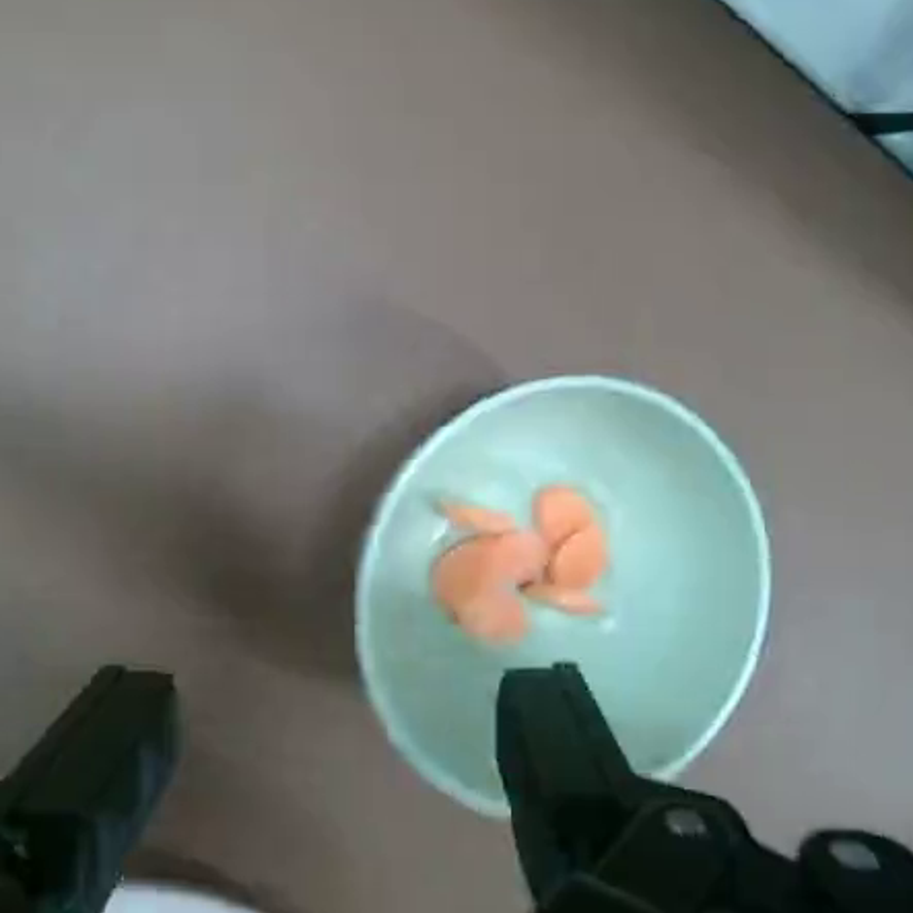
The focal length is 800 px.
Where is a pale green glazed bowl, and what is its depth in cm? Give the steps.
Pixel: (668, 658)
Endpoints: (357, 634), (767, 542)
Size in pixels = sqrt((767 - 357)**2 + (634 - 542)**2) = 420 px
Physical size ~ 11.5 cm
Depth = focal length * physical size / size in pixels = 800 * 11.5 / 420 = 21.9 cm
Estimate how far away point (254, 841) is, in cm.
25.1
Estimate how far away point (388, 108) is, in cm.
24.8
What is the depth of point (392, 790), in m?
0.26
